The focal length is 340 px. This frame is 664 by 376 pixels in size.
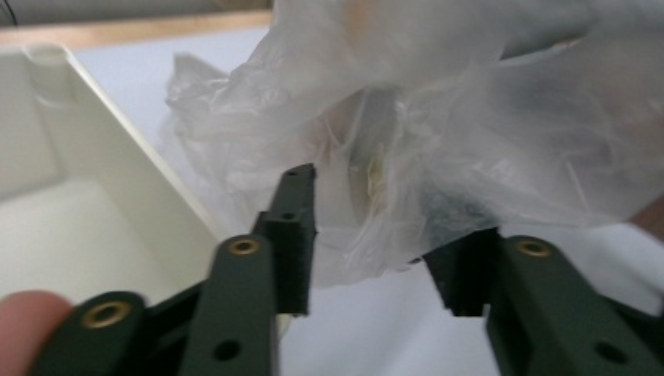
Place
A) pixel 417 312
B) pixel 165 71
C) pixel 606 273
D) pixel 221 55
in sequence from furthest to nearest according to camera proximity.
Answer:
1. pixel 221 55
2. pixel 165 71
3. pixel 606 273
4. pixel 417 312

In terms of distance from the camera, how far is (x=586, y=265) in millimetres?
283

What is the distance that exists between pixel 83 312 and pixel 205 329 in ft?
0.084

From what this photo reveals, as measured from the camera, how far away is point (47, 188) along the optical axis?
20.8cm

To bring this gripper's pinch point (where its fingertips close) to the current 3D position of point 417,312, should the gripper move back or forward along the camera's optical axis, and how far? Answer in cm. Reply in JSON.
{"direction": "forward", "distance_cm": 10.6}

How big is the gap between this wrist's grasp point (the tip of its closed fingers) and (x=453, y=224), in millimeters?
36

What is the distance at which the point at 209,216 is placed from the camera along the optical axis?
133mm

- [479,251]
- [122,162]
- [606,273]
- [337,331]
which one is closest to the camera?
[479,251]

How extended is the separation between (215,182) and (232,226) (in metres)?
0.039

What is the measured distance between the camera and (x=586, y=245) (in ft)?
0.989

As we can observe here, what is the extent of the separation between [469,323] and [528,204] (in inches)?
6.75

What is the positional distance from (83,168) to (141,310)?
200 mm

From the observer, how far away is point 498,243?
75 mm

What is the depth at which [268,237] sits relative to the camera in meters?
0.078

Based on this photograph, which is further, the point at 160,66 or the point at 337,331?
the point at 160,66

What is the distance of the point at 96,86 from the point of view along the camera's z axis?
0.167 m

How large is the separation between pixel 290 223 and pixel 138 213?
145 millimetres

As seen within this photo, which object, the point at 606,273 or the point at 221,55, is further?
the point at 221,55

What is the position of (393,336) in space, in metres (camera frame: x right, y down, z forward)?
(0.037, 0.088, 0.202)

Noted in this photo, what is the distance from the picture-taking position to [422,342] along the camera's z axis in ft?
0.669

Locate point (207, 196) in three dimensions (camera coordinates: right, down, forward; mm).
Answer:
(-86, 6, 234)

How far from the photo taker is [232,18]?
1.546ft

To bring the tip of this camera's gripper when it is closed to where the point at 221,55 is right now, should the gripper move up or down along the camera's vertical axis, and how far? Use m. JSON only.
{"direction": "up", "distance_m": 0.144}

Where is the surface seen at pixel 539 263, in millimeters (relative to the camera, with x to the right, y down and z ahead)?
(41, 15, 66)

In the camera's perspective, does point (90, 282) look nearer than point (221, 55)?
Yes

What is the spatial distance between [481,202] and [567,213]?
0.019 meters

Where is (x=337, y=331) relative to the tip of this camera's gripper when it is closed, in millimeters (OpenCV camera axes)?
(-7, 81, 85)
